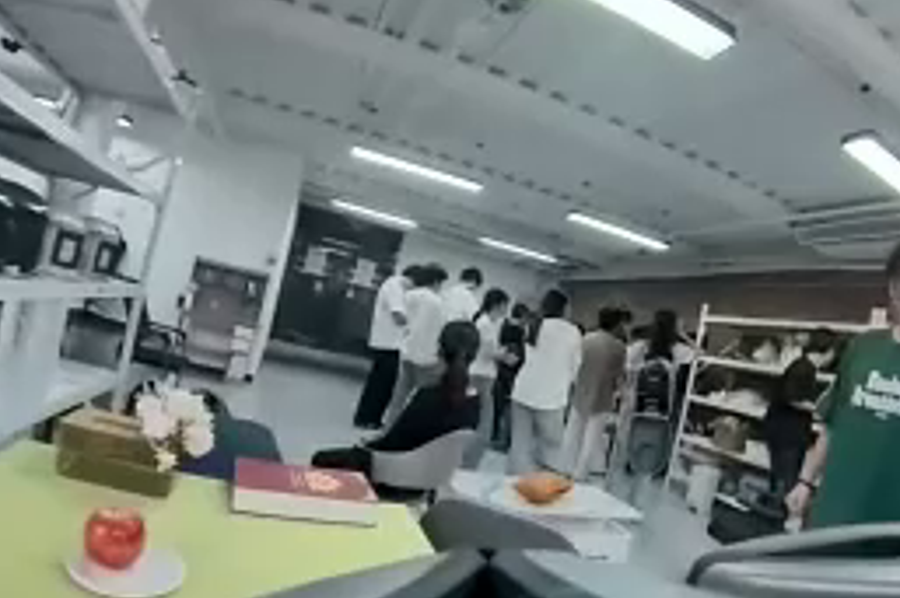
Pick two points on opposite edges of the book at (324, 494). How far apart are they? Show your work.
Actual size ≈ 26.4 cm
Edge pixels: (232, 484), (375, 501)
Size in pixels = √((375 − 232)² + (501 − 484)²) = 144 px
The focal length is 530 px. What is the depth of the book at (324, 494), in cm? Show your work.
Distance = focal length × actual size / size in pixels = 530 × 26.4 / 144 = 97.2 cm
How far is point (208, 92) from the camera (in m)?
4.468
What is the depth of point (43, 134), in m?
1.222
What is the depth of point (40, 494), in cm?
67.1
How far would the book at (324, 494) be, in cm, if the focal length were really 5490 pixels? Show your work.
Distance = focal length × actual size / size in pixels = 5490 × 26.4 / 144 = 1006.5 cm
